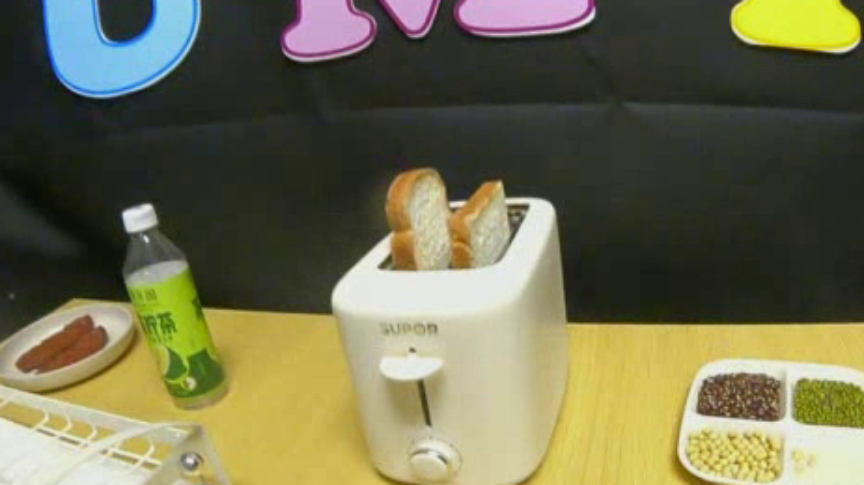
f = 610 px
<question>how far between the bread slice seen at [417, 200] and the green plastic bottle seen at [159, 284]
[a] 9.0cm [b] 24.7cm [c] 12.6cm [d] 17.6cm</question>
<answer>[b]</answer>
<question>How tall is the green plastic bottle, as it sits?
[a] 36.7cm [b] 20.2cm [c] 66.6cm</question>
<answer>[b]</answer>
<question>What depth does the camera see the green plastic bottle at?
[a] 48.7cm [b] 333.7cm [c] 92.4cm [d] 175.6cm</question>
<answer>[a]</answer>
